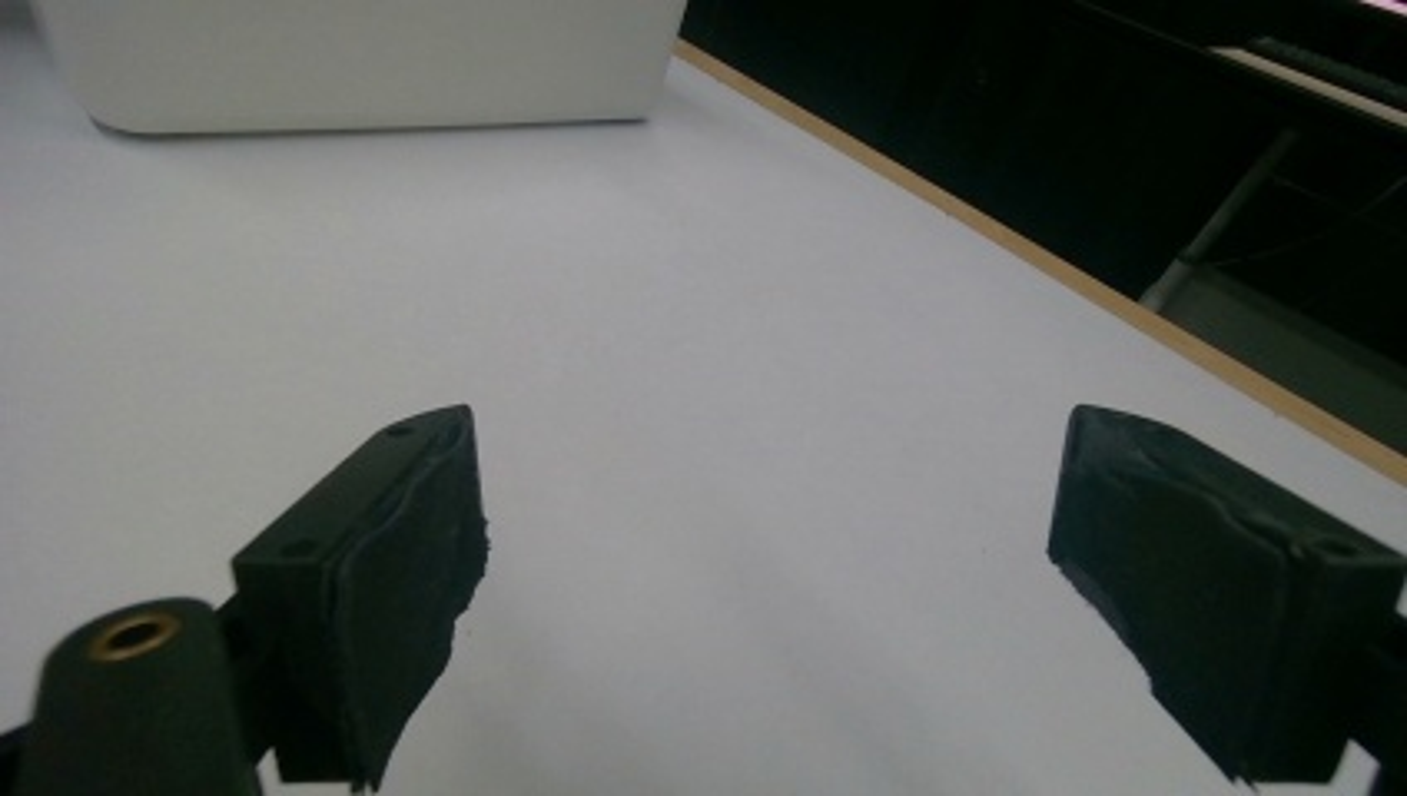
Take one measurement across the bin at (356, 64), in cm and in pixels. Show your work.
True size ≈ 25.6 cm
Opposite edges: (58, 67), (665, 67)
Size in pixels = 665 - 58 = 607 px
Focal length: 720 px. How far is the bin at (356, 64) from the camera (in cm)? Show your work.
Distance = focal length · true size / size in pixels = 720 · 25.6 / 607 = 30.4 cm
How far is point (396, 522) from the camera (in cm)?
7.0
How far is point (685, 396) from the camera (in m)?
0.242
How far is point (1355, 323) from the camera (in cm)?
149.5
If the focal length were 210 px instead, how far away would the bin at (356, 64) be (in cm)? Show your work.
Distance = focal length · true size / size in pixels = 210 · 25.6 / 607 = 8.9 cm
